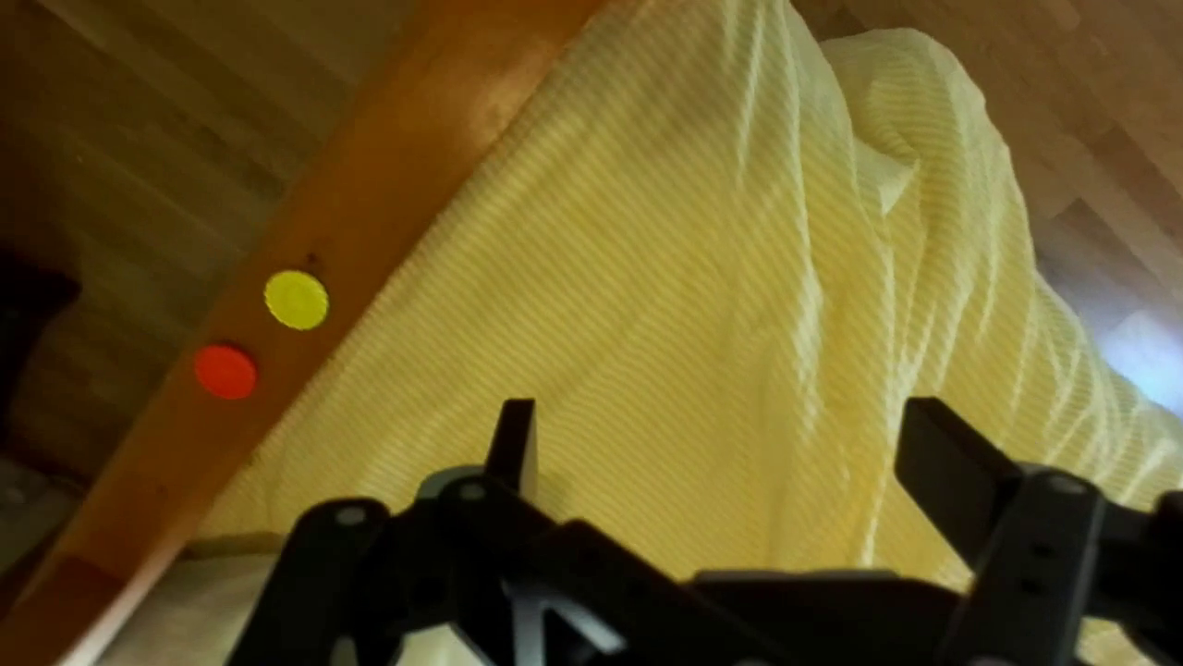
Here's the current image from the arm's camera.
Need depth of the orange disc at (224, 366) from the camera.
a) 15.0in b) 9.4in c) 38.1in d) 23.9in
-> a) 15.0in
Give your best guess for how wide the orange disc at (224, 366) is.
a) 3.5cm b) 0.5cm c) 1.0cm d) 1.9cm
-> a) 3.5cm
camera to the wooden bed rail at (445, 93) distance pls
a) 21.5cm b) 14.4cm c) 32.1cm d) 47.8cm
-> c) 32.1cm
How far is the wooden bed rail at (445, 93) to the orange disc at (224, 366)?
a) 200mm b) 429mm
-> a) 200mm
